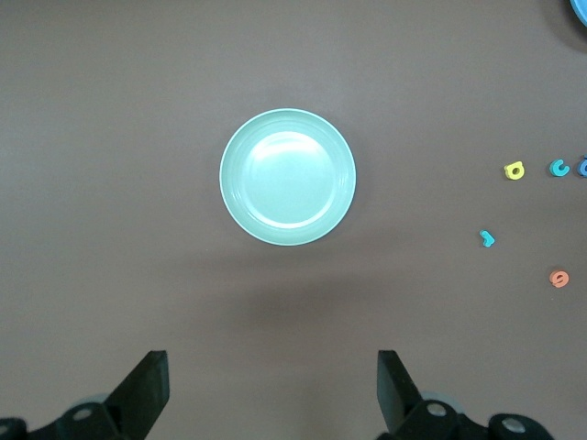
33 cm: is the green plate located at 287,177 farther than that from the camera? Yes.
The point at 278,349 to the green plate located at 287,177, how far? 28.1 cm.
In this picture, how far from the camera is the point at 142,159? 53.3 cm.
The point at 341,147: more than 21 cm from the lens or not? Yes.
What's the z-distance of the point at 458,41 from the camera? 50.7 cm.
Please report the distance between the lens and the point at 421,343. 57.9 cm.
